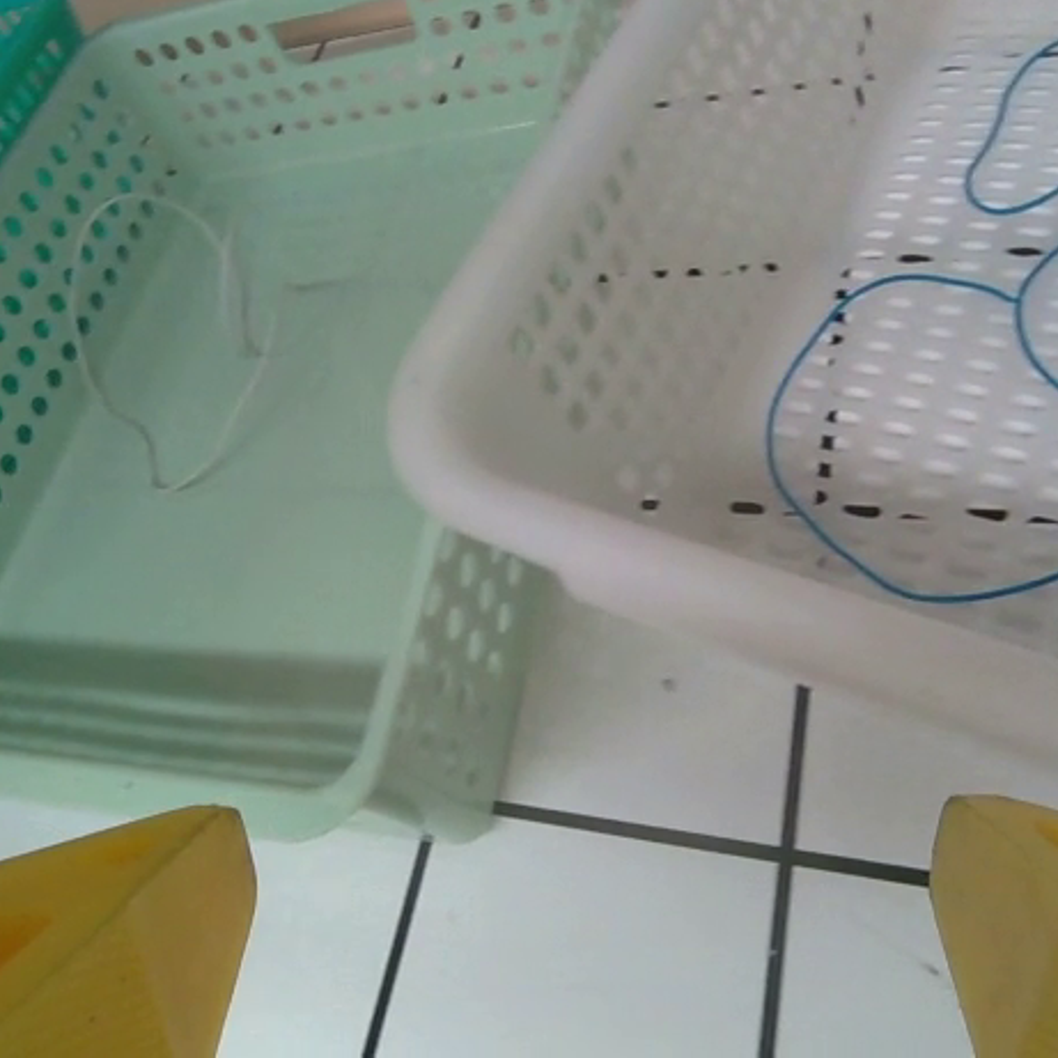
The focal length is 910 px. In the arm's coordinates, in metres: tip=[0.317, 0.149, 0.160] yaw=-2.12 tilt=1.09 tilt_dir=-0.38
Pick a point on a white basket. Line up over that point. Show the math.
White basket: at (767, 141)
Going straight down, the gripper lands at: (782, 1006)
Offset right in the image: about 0.035 m
Offset up in the image: about 0.235 m
Image right, in the arm's axes = (cos(yaw), sin(yaw)) = (cos(-2.12), sin(-2.12)) = (-0.522, -0.853)
Image up, in the arm's axes = (-sin(yaw), cos(yaw)) = (0.853, -0.522)
Move = offset right * image right + offset up * image up = 0.035 * (-0.522, -0.853) + 0.235 * (0.853, -0.522) = (0.182, -0.153) m
New position = tip + move = (0.317, 0.149) + (0.182, -0.153) = (0.499, -0.004) m
Distance to move = sqrt(0.182^2 + (-0.153)^2) = 0.238 m
Already lined up (within 0.02 m)? 0.238 >= 0.02, so no
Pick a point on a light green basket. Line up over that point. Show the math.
Light green basket: at (267, 643)
Going straight down, the gripper lands at: (782, 1006)
Offset right in the image: about -0.157 m
Offset up in the image: about 0.115 m
Image right, in the arm's axes = (cos(yaw), sin(yaw)) = (cos(-2.12), sin(-2.12)) = (-0.522, -0.853)
Image up, in the arm's axes = (-sin(yaw), cos(yaw)) = (0.853, -0.522)
Move = offset right * image right + offset up * image up = -0.157 * (-0.522, -0.853) + 0.115 * (0.853, -0.522) = (0.180, 0.074) m
New position = tip + move = (0.317, 0.149) + (0.180, 0.074) = (0.497, 0.223) m
Distance to move = sqrt(0.180^2 + 0.074^2) = 0.195 m
Already lined up (within 0.02 m)? 0.195 >= 0.02, so no
